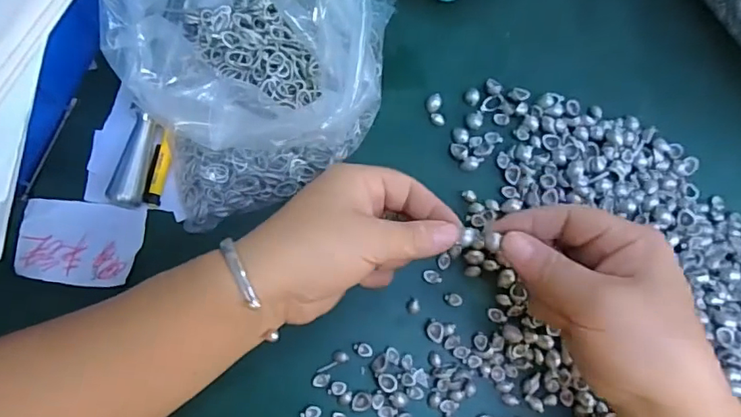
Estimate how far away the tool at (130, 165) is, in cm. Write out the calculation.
Edges: (155, 121), (121, 207)
Real size parallel to the image plane ≈ 5.9 cm
Apparent size = √((155 - 121)² + (207 - 121)²) = 92 px
Focal length ≈ 520 px
Distance = focal length × real size / apparent size = 520 × 5.9 / 92 = 33.3 cm
